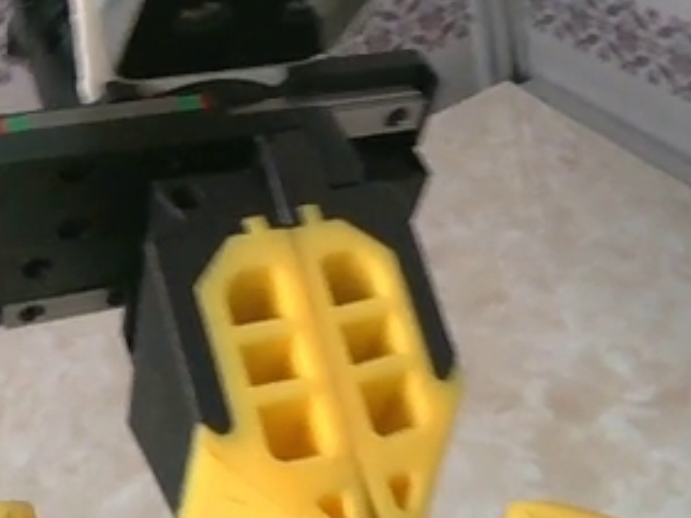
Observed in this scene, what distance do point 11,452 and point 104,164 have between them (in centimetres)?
55.5

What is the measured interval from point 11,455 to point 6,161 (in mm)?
558

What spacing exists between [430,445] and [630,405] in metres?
0.47

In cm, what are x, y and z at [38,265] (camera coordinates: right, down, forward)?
(-6.3, 0.1, 19.6)

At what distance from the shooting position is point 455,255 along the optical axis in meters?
0.75

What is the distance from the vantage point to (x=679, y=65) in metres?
0.77

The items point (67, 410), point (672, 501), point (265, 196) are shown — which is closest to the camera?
point (265, 196)

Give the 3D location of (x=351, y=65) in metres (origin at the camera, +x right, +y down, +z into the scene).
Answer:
(0.001, -0.042, 0.210)

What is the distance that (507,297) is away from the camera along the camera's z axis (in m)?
0.70

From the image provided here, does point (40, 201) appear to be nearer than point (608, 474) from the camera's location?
Yes

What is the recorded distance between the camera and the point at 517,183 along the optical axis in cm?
80.4

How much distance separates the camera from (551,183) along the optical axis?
79.6cm

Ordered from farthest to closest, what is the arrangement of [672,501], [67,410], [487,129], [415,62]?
[487,129]
[67,410]
[672,501]
[415,62]

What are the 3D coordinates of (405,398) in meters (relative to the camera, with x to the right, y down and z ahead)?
(0.010, 0.025, 0.178)

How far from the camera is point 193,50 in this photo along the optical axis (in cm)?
16.0

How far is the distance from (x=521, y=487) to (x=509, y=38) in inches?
19.95

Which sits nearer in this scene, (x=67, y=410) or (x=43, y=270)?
(x=43, y=270)

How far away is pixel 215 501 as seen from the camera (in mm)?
167

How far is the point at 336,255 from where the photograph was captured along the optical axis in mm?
180

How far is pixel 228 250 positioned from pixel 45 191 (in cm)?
3.6

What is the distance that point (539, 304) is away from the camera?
69.3 centimetres

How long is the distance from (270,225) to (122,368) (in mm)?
567

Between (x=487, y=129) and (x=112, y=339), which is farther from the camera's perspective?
(x=487, y=129)
